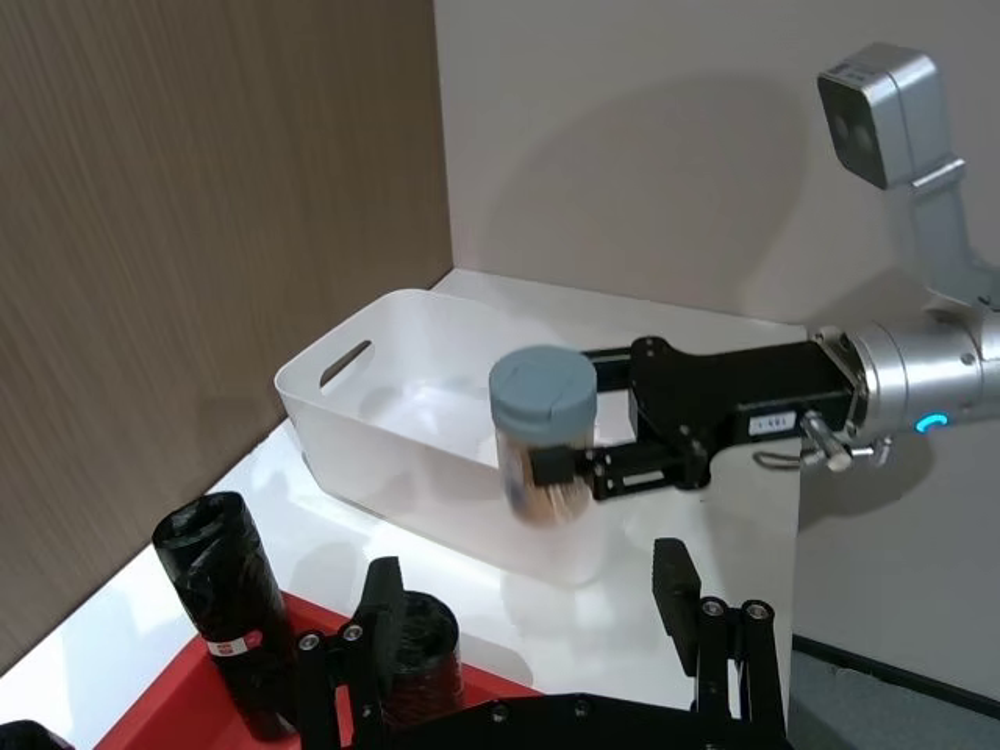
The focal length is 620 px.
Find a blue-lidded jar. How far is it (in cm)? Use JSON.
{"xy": [542, 386], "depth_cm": 27.2}
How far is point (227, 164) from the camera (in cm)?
51.0
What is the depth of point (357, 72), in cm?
63.7
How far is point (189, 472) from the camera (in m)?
0.542
